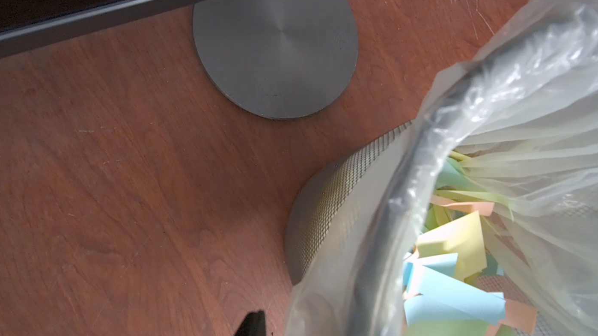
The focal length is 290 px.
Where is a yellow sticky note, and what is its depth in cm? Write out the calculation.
Location: (457, 237)
Endpoints: (445, 224), (467, 276)
Apparent size = sqrt((467 - 445)^2 + (276 - 224)^2) = 56 px
Real size: about 4.2 cm
Distance = focal length * real size / apparent size = 290 * 4.2 / 56 = 21.8 cm
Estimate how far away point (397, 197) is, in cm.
7.9
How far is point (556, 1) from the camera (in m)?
0.106
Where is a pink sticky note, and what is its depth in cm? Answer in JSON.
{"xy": [483, 207], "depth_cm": 21.8}
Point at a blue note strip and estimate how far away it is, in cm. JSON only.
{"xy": [477, 303], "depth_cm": 19.9}
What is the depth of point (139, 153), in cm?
29.1
